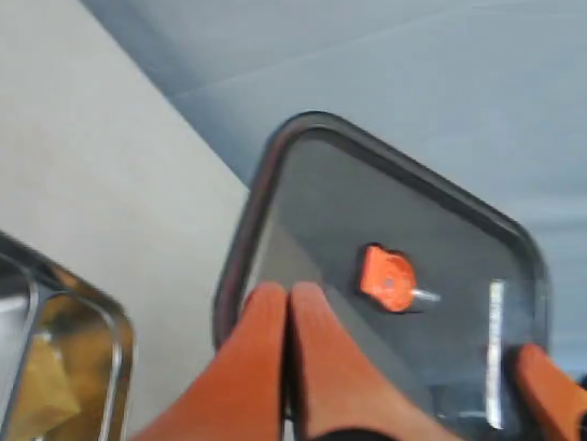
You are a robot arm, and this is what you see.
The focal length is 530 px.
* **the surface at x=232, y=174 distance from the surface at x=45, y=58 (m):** 0.379
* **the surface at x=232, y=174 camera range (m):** 0.793
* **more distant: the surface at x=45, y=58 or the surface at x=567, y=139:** surface at x=567, y=139
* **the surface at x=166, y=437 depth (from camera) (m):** 0.065
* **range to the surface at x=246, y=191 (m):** 0.833
